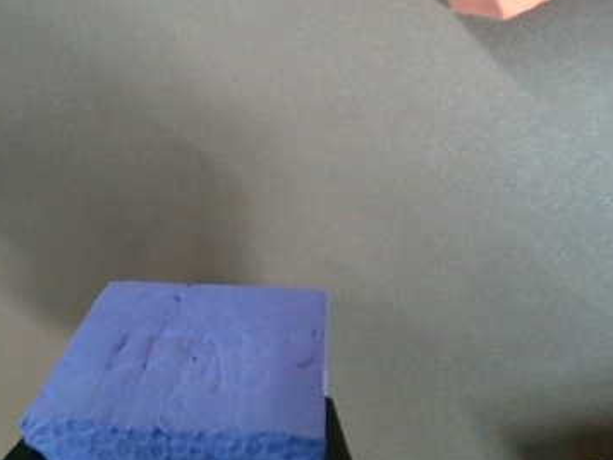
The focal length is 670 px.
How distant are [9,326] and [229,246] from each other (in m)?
0.088

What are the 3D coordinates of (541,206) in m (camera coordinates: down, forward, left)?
(-0.007, 0.215, -0.072)

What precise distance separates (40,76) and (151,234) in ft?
0.206

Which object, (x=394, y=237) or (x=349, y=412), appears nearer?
(x=394, y=237)

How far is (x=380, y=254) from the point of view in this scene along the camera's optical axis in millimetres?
222

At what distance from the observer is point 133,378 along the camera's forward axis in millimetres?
138

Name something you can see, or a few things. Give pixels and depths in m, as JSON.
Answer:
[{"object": "purple block", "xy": [186, 441], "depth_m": 0.123}]

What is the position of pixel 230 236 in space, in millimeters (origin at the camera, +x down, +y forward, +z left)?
(2, 220, 25)

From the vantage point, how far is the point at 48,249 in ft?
0.731

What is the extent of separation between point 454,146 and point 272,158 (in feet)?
0.184

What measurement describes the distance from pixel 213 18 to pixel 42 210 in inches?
3.43

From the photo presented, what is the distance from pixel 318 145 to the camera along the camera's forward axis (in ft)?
0.686

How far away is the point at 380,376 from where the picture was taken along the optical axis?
0.237m

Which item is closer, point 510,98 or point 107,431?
point 107,431

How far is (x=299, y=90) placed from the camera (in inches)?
8.01

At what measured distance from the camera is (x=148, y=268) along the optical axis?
0.225 meters

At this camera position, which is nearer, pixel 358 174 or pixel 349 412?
pixel 358 174

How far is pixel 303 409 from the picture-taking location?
13.0 centimetres
